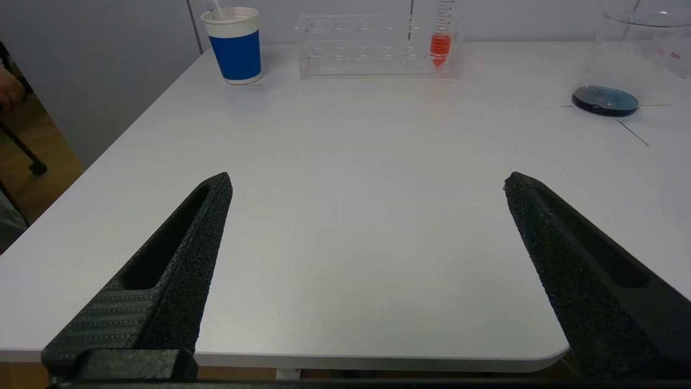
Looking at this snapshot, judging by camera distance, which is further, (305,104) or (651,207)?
(305,104)

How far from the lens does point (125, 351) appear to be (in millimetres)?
62

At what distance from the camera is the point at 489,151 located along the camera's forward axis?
36.9 cm

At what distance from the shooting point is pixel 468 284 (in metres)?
0.246

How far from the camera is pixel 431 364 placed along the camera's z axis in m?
0.208

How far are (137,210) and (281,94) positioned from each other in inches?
9.92

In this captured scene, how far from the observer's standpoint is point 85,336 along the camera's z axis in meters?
0.065

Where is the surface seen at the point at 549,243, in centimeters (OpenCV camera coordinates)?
(5.6, 1.4, 9.3)

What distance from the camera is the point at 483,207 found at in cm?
30.4

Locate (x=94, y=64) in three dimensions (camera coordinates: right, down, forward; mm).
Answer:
(-543, -280, 755)

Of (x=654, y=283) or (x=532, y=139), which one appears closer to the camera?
(x=654, y=283)

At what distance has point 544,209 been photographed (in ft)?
0.317

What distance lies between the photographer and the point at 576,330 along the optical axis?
0.267ft

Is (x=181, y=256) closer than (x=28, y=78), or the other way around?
(x=181, y=256)

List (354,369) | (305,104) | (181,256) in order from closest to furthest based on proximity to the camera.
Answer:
(181,256) < (354,369) < (305,104)

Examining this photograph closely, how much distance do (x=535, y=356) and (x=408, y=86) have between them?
382 mm

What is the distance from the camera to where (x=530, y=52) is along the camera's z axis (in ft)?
1.917

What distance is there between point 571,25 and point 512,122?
39.2cm

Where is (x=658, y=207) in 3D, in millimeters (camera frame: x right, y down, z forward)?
(273, 14, 297)

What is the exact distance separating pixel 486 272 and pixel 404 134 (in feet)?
0.636

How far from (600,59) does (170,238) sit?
19.68 inches

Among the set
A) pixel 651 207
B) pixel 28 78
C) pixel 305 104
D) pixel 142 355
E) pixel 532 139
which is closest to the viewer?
pixel 142 355

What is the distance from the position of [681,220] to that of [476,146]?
0.178 metres
